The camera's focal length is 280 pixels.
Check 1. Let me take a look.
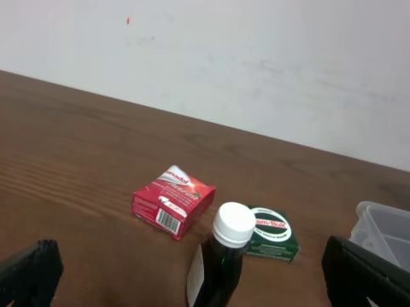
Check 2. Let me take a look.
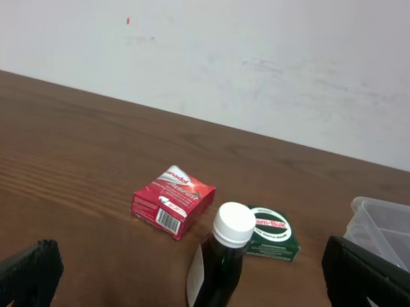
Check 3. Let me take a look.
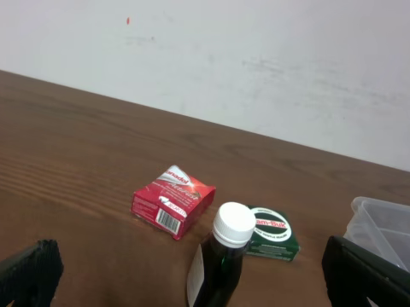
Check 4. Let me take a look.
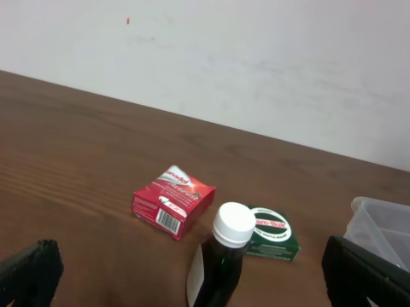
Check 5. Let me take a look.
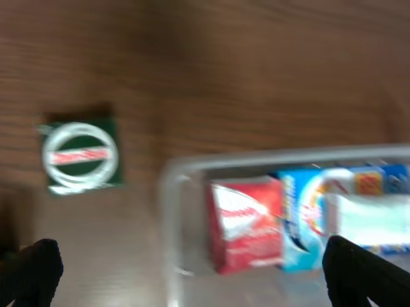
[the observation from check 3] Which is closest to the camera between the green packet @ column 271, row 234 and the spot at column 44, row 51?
green packet @ column 271, row 234
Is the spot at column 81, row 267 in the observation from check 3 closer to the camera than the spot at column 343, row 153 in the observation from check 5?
yes
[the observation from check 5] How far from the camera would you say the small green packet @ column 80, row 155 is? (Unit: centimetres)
23.1
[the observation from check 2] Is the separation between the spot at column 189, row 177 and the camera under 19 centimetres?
no
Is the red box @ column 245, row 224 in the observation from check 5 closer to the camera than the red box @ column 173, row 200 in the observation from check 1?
yes
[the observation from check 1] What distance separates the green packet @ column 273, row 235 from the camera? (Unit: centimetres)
32.9
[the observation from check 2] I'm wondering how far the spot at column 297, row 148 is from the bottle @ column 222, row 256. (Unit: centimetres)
46.1
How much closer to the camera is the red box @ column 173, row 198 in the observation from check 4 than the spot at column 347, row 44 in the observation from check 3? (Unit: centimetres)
20.6
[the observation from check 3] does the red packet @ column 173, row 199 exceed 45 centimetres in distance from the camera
no
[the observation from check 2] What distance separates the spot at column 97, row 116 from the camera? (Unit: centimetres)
52.6
